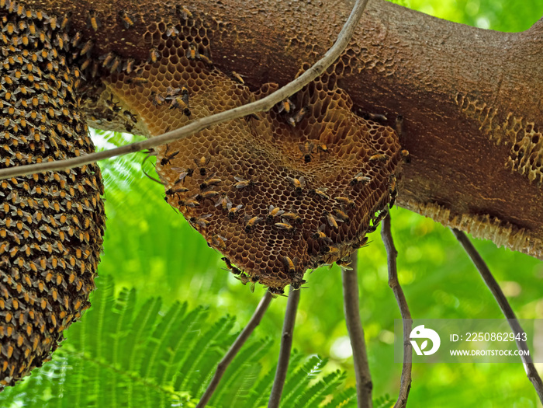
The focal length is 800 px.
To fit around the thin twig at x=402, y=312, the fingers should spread 0.8 cm.
